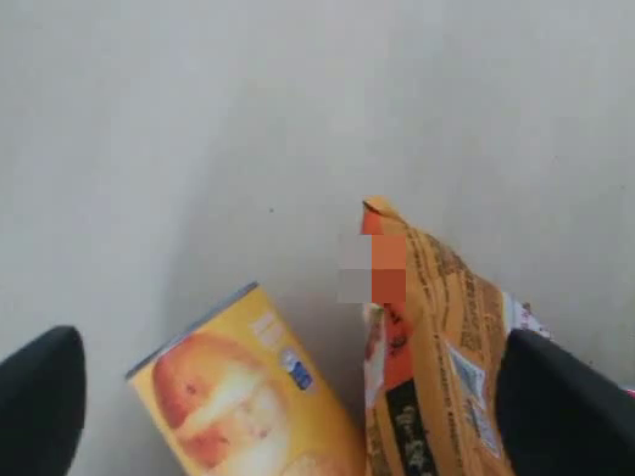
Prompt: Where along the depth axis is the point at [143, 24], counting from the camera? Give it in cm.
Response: From the lens, the point at [143, 24] is about 34 centimeters away.

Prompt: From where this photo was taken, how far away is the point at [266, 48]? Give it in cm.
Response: Relative to the camera, the point at [266, 48] sits at a depth of 36 centimeters.

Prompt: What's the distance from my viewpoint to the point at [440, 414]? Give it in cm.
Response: Relative to the camera, the point at [440, 414] sits at a depth of 21 centimeters.

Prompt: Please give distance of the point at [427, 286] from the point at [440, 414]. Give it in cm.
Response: Taking depth into account, the point at [427, 286] and the point at [440, 414] are 5 centimeters apart.

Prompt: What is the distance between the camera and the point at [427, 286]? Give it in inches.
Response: In this image, the depth of the point at [427, 286] is roughly 9 inches.

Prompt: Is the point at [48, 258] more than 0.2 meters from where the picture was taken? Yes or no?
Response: yes

